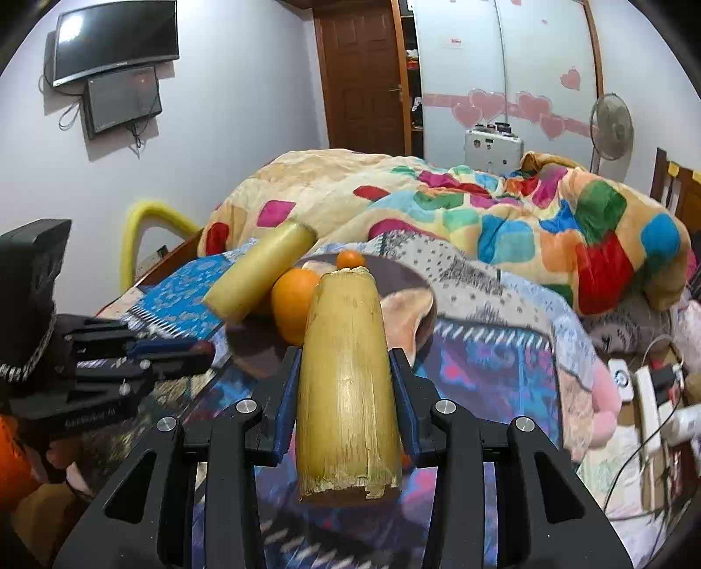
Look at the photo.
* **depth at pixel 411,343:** 18 cm
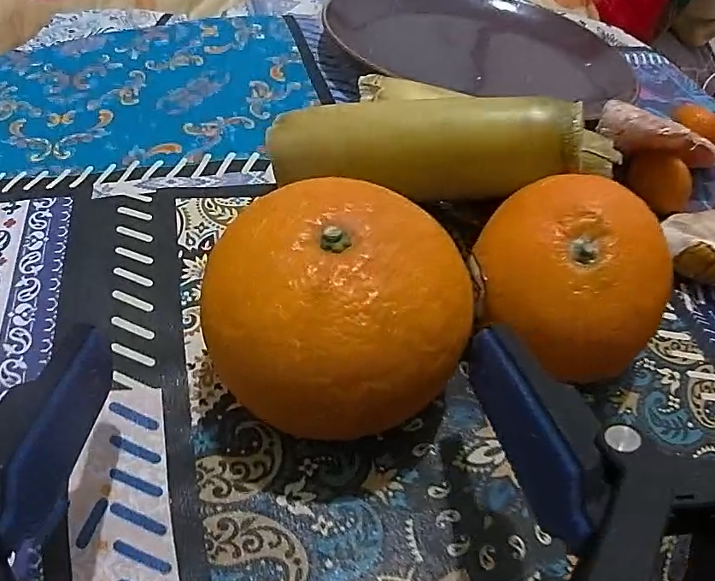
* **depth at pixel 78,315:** 15 cm
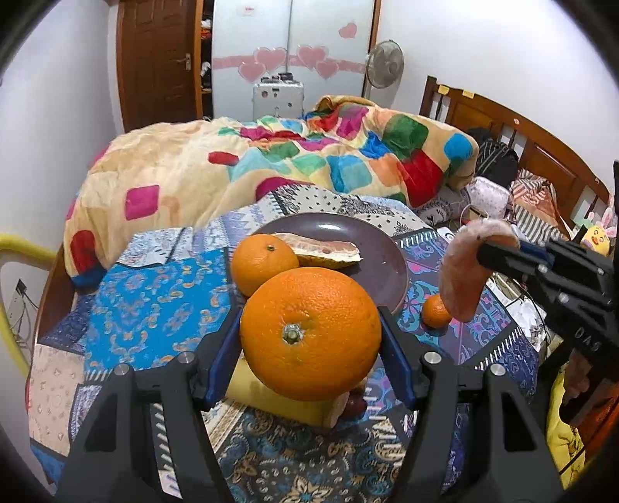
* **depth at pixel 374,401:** 17 cm
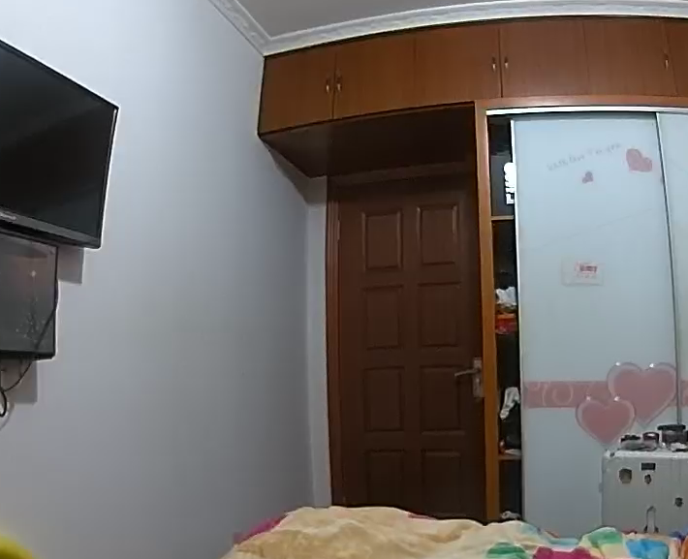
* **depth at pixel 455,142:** 283 cm
